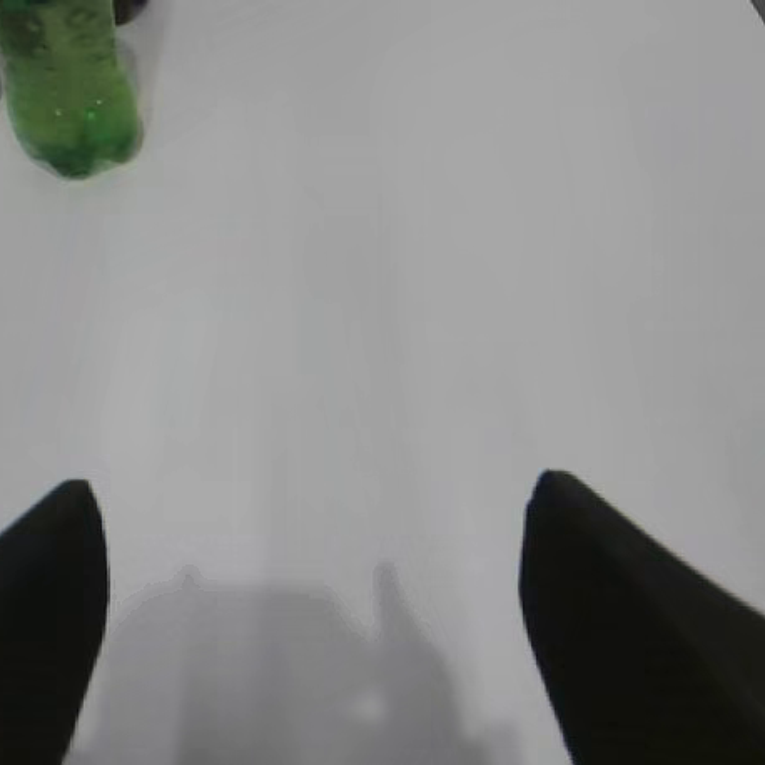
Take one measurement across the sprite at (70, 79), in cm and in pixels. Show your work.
True span ≈ 5.1 cm
Opposite edges: (5, 96), (125, 65)
Span in the image = √((125 - 5)² + (96 - 65)²) = 124 px
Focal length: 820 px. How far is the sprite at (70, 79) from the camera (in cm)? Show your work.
Distance from the camera = focal length · true span / span in the image = 820 · 5.1 / 124 = 33.7 cm
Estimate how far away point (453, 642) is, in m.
0.261
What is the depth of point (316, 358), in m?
0.320
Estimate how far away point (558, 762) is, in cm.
24.2
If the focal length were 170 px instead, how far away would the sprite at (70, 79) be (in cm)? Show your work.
Distance from the camera = focal length · true span / span in the image = 170 · 5.1 / 124 = 7.0 cm
